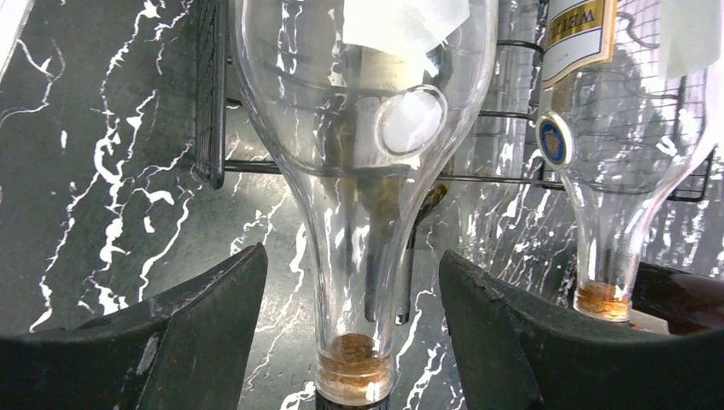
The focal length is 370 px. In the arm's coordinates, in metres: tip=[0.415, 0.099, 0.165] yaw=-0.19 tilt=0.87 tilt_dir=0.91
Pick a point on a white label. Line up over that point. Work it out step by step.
White label: pixel (581, 20)
Going straight down, the gripper lands at: (349, 252)
Offset right in the picture ≈ 0.136 m
Offset up in the picture ≈ 0.112 m
Picture right, in the arm's axes = (cos(yaw), sin(yaw)) = (cos(-0.19), sin(-0.19)) = (0.982, -0.189)
Picture up, in the arm's axes = (-sin(yaw), cos(yaw)) = (0.189, 0.982)
Move = offset right × picture right + offset up × picture up = 0.136 × (0.982, -0.189) + 0.112 × (0.189, 0.982) = (0.155, 0.084) m
Goal = tip + move = (0.415, 0.099) + (0.155, 0.084) = (0.570, 0.183) m
Distance to move = √(0.155² + 0.084²) = 0.176 m
Lined up already (within 0.02 m)? 0.176 ≥ 0.02, so no
